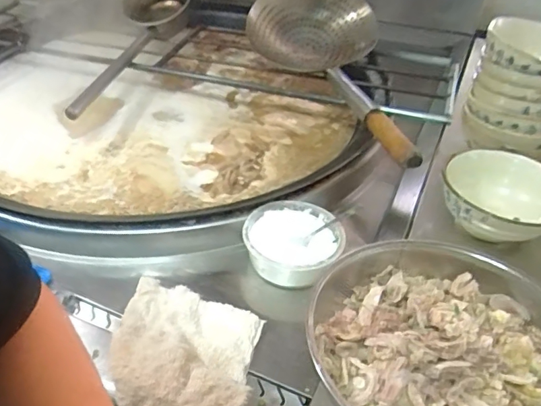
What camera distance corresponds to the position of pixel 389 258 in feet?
1.88

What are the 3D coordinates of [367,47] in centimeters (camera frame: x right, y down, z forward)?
(14.5, -23.8, 80.1)

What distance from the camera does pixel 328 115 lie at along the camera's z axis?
89.0cm

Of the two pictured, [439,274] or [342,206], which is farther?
[342,206]

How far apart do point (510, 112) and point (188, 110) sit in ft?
1.87

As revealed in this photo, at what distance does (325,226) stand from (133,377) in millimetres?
330

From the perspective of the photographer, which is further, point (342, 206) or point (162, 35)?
point (162, 35)

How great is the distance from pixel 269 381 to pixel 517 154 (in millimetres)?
405

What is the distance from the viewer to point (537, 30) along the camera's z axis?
583 millimetres

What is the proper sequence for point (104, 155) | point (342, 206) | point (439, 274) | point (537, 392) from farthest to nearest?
point (104, 155), point (342, 206), point (439, 274), point (537, 392)

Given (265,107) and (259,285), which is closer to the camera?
(259,285)

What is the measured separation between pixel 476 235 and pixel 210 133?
488mm

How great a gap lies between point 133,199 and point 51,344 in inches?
19.56

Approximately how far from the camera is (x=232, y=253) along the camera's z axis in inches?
28.68

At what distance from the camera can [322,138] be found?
86.9cm

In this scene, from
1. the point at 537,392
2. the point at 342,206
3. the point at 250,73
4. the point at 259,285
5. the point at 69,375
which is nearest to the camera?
the point at 69,375

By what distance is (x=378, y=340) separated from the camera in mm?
481

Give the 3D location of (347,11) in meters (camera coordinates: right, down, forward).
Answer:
(0.117, -0.299, 0.815)

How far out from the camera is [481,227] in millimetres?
606

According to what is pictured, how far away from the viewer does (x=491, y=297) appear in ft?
1.71

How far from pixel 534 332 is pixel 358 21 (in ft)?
1.76

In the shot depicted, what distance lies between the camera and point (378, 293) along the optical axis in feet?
1.76

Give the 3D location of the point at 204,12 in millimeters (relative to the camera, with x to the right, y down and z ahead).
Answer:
(-150, -412, 1086)
